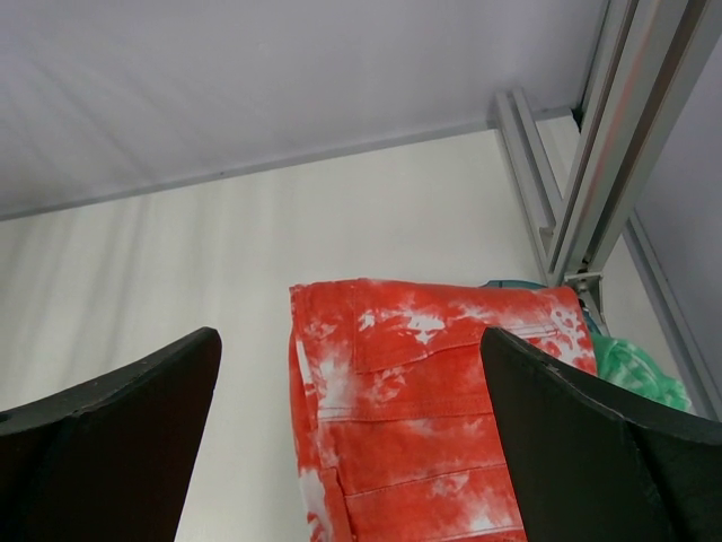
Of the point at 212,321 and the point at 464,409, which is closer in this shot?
the point at 464,409

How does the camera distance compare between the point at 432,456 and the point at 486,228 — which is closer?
the point at 432,456

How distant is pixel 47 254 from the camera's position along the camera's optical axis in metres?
0.698

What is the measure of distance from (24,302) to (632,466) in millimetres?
804

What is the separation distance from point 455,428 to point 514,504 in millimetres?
59

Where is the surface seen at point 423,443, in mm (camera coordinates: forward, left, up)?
(311, -44, -119)

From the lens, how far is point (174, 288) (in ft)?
2.005

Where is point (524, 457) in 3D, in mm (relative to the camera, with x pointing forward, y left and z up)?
(112, -42, -47)

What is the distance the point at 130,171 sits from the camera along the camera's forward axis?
0.716 metres

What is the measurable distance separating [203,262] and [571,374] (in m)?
0.590

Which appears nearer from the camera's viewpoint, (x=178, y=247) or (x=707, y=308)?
(x=707, y=308)

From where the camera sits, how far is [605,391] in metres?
0.090

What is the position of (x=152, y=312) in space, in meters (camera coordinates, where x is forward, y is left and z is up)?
(0.599, 0.283, -0.051)

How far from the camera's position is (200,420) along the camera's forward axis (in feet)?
0.427

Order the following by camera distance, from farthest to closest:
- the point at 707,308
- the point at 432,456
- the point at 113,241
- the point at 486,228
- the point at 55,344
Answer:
the point at 113,241
the point at 55,344
the point at 486,228
the point at 707,308
the point at 432,456

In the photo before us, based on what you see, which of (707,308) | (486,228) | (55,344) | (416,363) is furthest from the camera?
(55,344)

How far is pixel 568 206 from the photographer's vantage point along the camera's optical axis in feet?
1.221

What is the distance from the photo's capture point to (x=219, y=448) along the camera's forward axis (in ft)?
1.597

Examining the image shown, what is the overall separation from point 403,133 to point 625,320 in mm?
405

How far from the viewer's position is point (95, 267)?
66.3 cm

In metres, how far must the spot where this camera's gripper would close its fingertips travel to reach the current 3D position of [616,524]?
0.091

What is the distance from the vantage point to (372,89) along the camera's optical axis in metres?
0.614

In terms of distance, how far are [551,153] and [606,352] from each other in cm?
34.9

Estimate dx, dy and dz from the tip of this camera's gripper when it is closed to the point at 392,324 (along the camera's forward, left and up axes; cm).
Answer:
(20.0, -2.8, -1.9)

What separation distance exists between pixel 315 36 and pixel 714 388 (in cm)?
58.9

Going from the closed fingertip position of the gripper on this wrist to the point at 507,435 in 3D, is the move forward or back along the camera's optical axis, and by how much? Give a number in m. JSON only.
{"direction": "back", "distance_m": 0.023}

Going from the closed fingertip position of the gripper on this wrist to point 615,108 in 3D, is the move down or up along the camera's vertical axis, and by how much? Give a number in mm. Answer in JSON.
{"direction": "up", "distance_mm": 119}
